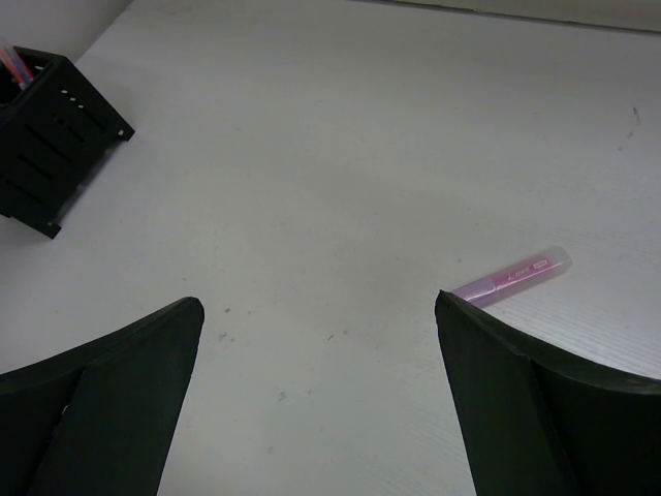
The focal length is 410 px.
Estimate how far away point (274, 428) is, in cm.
36.4
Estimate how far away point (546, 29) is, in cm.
50.1
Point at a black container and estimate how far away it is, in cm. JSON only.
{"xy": [58, 124], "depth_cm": 48.9}
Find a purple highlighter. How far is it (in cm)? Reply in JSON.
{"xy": [552, 262], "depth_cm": 36.5}
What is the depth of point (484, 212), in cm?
41.1
